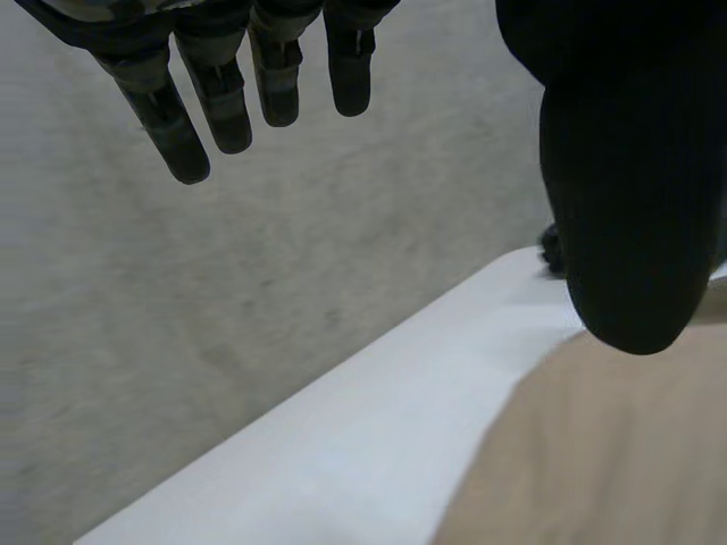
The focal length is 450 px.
Can you tell how far pixel (528, 504) is from the camera (m)? 0.28
Estimate depth: pixel (253, 189). I need it in m. 0.66
What distance separates pixel (66, 157) from the camera (m)? 0.54
Which one is more in the foreground, pixel (451, 47) or pixel (207, 340)? pixel (207, 340)
Distance from camera to pixel (334, 182): does it exceed 1.1 m? (Y/N) N
How far from the camera would you say pixel (512, 298) is (m)? 0.66
Any idea how far pixel (66, 157) is from pixel (451, 47) (m)? 0.73
Judging from the image, how far is pixel (253, 189) from pixel (528, 504) (m)? 0.54
